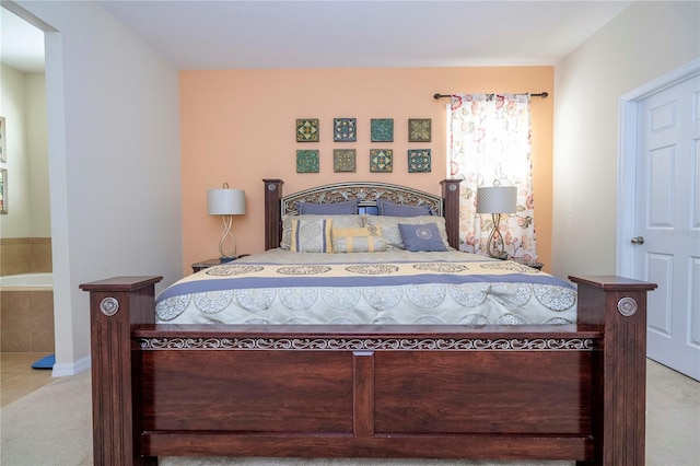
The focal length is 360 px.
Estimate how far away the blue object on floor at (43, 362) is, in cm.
277.0
